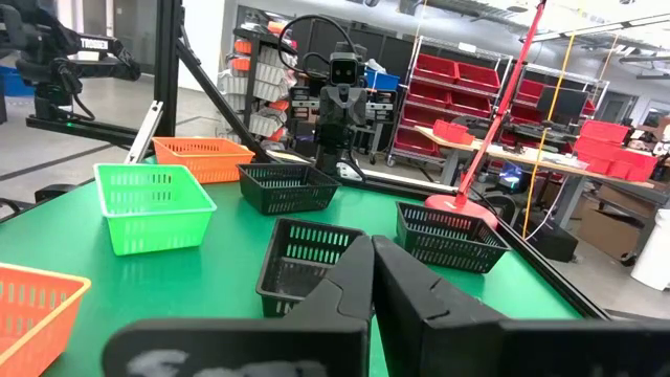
Is pixel 103,21 at less than 6 feet from the camera? True or false?
False
Is pixel 640,141 at less than 4 feet from the camera? True or false?
False
Is pixel 342,302 at less than 0.5 feet from the camera? True or false?
True
Is pixel 442,61 at less than 30 feet from the camera? True or false?
True
